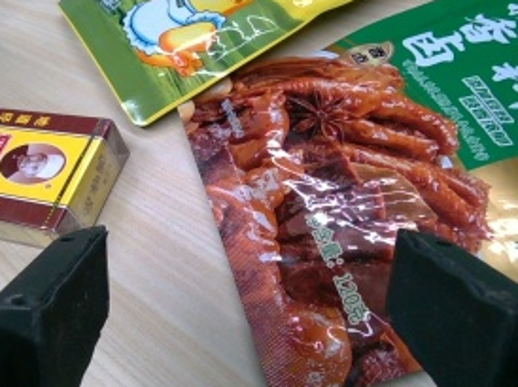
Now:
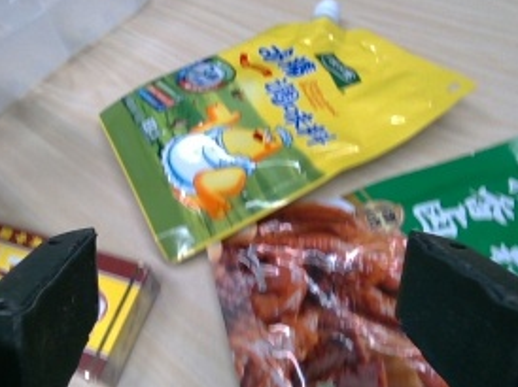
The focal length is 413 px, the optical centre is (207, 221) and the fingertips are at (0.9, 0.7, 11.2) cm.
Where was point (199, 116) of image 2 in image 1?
out of view
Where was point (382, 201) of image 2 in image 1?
[368, 43]
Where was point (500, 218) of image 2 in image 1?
[500, 37]
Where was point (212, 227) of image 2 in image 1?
[182, 85]
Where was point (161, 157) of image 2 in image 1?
[123, 24]
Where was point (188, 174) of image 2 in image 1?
[153, 35]
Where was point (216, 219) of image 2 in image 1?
[186, 76]
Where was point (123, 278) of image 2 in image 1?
[83, 135]
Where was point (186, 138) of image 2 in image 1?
[149, 3]
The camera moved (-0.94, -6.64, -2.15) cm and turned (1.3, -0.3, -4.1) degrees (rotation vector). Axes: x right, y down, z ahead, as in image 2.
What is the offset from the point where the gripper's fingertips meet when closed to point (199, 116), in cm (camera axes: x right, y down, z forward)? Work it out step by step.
Same point in image 1: out of view, so can't triangulate
Depth by eye ≈ 25.6 cm
Right of the camera = (x − centre x) × depth ÷ focal length = (199 − 207) × 25.6 ÷ 413 = -0.5 cm
Down from the camera = (y − centre y) × depth ÷ focal length = (116 − 221) × 25.6 ÷ 413 = -6.5 cm
Offset = (right, down, depth) − fingertips = (-0.5, -6.5, 25.6) − (0.9, 0.7, 11.2) = (-1.4, -7.2, 14.4) cm
If I closed now, would that point be between the fingertips? no
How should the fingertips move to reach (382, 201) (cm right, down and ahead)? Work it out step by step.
Same point in image 1: (368, 43)
Lens distortion: small
Corrected for the turn = (368, 43) rotated by (-1.3, 0.3, 4.1) degrees = (381, 66)
Disparity in y = 66 − 201 = -135 px
Pixels from centre = 66 − 221 = -155 px
Depth = (focal length × move down − pixels from centre × move ahead) ÷ disparity = (413 × (-6.64) − (-155) × (-2.15)) ÷ (-135) = (-2742.32 − 333.25) ÷ (-135) = -3075.57 ÷ (-135) = 22.8 cm
Right of the camera = (x − centre x) × depth ÷ focal length = (382 − 207) × 22.8 ÷ 413 = 9.7 cm
Down from the camera = (y − centre y) × depth ÷ focal length = (201 − 221) × 22.8 ÷ 413 = -1.1 cm
Offset = (right, down, depth) − fingertips = (9.7, -1.1, 22.8) − (0.9, 0.7, 11.2) = (8.8, -1.8, 11.6) cm
If I closed now, would that point be between the fingertips? no
